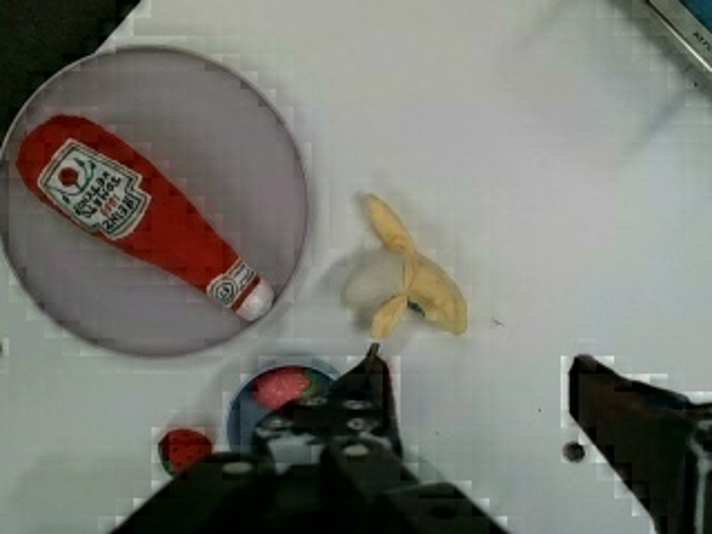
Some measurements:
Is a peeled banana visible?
yes

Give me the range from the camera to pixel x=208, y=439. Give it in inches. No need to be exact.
23 in

